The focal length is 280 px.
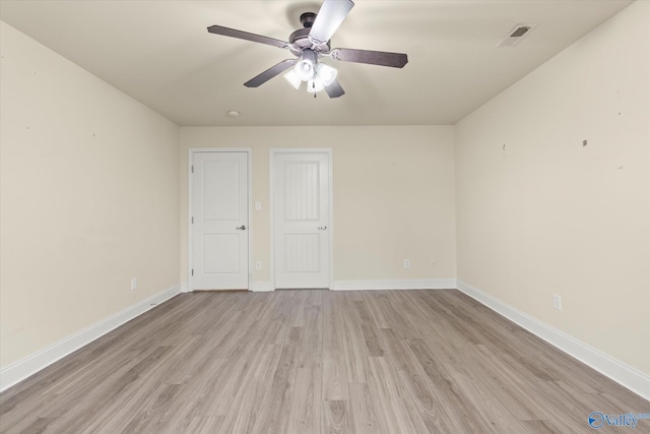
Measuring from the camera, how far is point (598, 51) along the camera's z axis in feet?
6.47

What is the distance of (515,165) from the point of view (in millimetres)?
2855

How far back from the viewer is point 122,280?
2.93 meters

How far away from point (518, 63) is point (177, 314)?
423 centimetres

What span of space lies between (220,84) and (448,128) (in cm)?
321

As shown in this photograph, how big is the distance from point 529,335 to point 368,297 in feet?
5.84

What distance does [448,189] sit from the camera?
165 inches

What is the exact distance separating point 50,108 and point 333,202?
3.07m

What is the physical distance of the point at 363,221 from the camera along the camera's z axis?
4.16m

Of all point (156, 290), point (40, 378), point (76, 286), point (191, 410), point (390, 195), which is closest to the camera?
point (191, 410)

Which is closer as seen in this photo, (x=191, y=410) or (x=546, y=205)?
(x=191, y=410)

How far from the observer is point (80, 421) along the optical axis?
1.55 meters

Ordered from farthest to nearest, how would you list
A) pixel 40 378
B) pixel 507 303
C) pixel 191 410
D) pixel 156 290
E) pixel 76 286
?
pixel 156 290 → pixel 507 303 → pixel 76 286 → pixel 40 378 → pixel 191 410

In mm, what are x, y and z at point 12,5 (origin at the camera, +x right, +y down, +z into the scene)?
(-1899, -1284, 1698)

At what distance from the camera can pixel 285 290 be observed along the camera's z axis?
414 cm

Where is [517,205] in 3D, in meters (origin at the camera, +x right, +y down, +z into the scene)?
(1.95, -0.11, 2.83)

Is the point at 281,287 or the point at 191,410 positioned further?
the point at 281,287

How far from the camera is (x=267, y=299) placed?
374 cm

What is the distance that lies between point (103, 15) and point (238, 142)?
233 cm

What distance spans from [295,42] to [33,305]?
2614mm

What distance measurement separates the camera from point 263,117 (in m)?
3.72

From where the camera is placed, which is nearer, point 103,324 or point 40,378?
point 40,378

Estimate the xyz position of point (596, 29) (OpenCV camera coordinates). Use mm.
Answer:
(1920, -1320, 1974)
